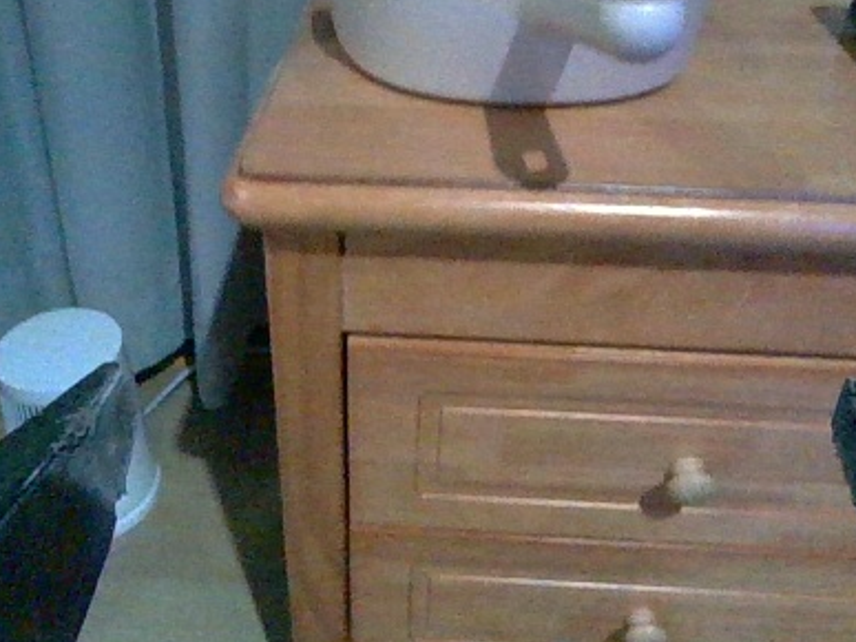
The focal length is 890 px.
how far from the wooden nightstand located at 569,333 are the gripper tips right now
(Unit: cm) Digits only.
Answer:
34.1
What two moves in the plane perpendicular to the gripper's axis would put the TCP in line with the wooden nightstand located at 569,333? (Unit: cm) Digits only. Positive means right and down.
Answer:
7.3, 19.6
